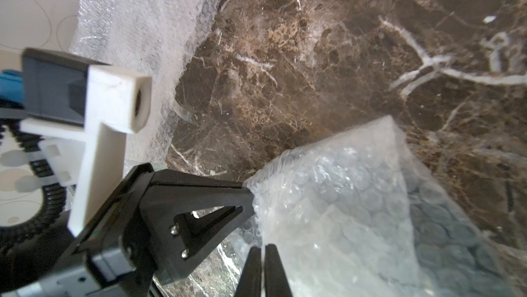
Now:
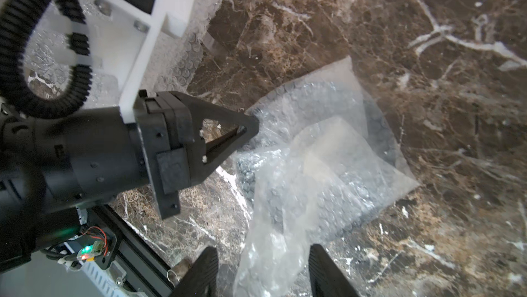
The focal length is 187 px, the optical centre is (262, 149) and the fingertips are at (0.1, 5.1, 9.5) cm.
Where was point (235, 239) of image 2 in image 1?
out of view
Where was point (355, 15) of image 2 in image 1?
[320, 57]
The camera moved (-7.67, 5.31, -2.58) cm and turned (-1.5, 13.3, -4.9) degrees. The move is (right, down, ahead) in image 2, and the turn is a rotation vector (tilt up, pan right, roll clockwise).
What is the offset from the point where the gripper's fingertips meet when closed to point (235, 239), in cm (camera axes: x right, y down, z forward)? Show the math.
Same point in image 1: out of view, so can't triangulate
Depth by eye ≈ 24.1 cm
Right of the camera ≈ -3.5 cm
Down from the camera ≈ 10.9 cm
From the fingertips = (right, down, depth) - fingertips = (-3.5, 10.9, 24.1) - (0.1, 5.1, 9.5) = (-3.6, 5.8, 14.6) cm
Is that point where the fingertips would close? no
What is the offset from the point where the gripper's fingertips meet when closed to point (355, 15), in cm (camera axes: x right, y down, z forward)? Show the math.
Same point in image 1: (320, 57)
Lens distortion: small
With the camera's turn undone = (320, 57) rotated by (1.5, -13.3, 4.9) degrees = (283, 59)
Shift in x = 283 - 355 = -72 px
Pixels from centre = 283 - 262 = 21 px
Depth = (focal length · move right - pixels from centre · move ahead) / shift = (187 · (-7.67) - 21 · (-2.58)) / (-72) = (-1434.29 - (-54.18)) / (-72) = -1380.11 / (-72) = 19.2 cm
Right of the camera ≈ 9.6 cm
Down from the camera ≈ -12.8 cm
From the fingertips = (right, down, depth) - fingertips = (9.6, -12.8, 19.2) - (0.1, 5.1, 9.5) = (9.5, -17.9, 9.7) cm
Is that point where the fingertips would close? no
